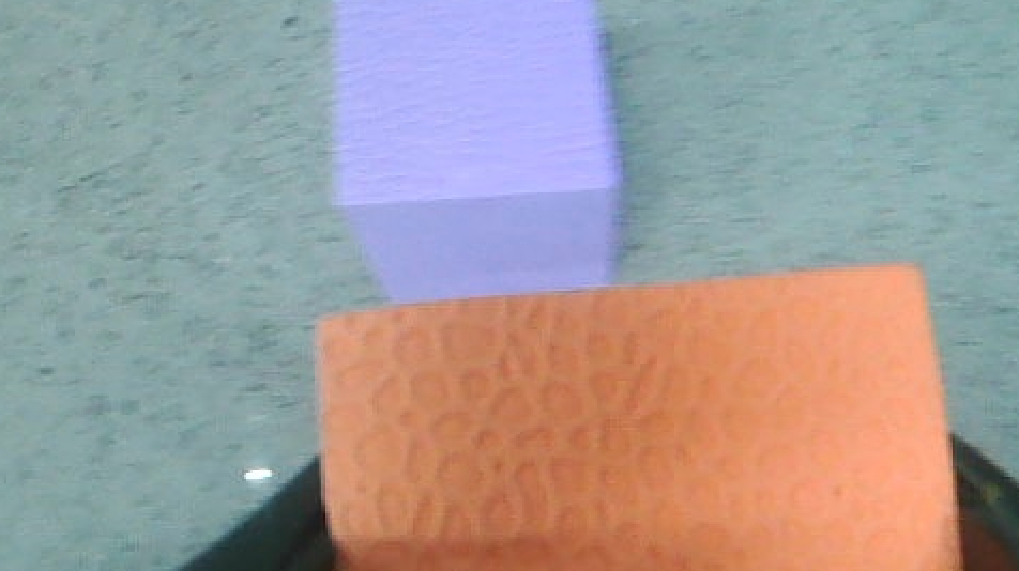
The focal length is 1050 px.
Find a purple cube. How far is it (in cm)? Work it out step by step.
Location: (476, 135)
Edges: (336, 143), (612, 130)
Apparent span = sqrt((612 - 336)^2 + (143 - 130)^2) = 276 px
Physical span: about 6.0 cm
Depth = focal length * physical span / apparent span = 1050 * 6.0 / 276 = 22.8 cm
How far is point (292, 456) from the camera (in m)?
0.26
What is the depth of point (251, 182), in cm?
29.2
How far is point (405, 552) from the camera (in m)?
0.09
